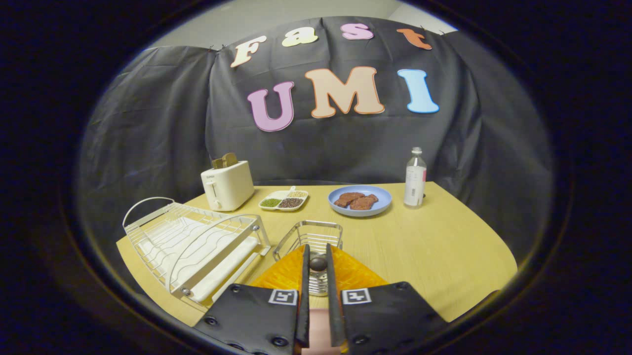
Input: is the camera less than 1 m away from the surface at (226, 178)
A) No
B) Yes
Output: B) Yes
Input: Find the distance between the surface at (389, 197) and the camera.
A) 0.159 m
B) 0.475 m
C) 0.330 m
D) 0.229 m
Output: B) 0.475 m
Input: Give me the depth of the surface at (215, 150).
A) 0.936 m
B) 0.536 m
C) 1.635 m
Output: A) 0.936 m
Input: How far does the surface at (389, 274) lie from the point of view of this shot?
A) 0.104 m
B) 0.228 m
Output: B) 0.228 m
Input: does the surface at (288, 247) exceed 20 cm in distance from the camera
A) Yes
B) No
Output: A) Yes
